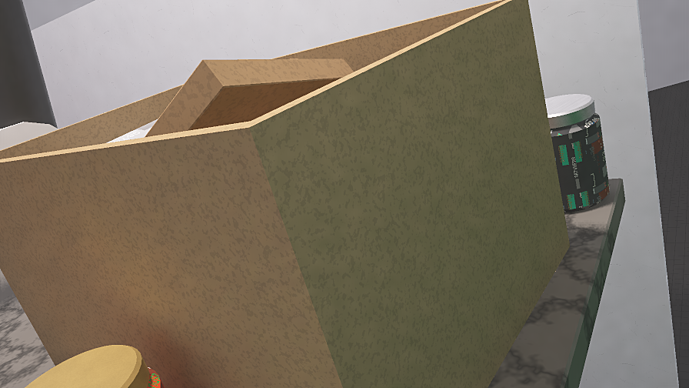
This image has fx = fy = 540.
* **which nearer point (580,256) or point (507,6):** point (507,6)
* **Euclidean distance point (497,254) to point (598,183) (cm):** 22.0
* **more distant of point (598,183) / point (454,155):** point (598,183)
* **point (113,318) camera distance (cm):** 37.1
